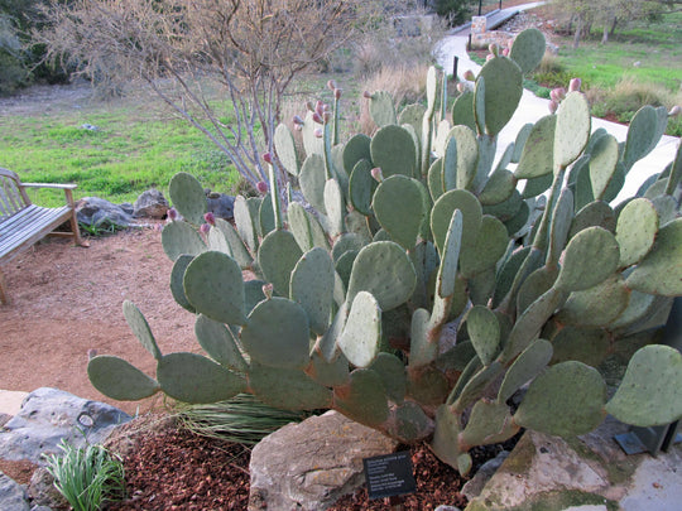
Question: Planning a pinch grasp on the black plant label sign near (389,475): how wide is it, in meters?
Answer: 0.114 m

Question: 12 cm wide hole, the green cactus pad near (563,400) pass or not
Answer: Nope

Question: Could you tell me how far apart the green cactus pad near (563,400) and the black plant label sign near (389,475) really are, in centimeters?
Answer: 50.7 cm

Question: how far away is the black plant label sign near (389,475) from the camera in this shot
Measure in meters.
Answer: 2.098 m

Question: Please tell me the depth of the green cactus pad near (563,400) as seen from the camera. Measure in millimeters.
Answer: 1986 mm

